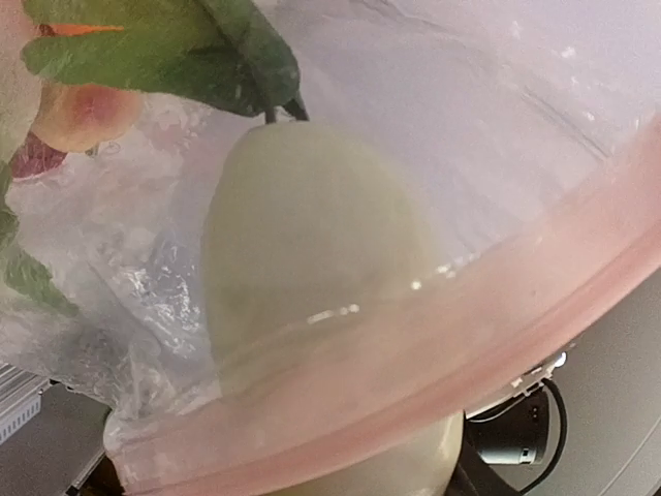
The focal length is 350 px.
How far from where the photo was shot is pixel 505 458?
19.7 centimetres

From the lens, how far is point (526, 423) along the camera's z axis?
19.6 centimetres

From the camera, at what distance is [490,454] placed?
20.2 cm

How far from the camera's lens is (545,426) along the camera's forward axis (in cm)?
18.9
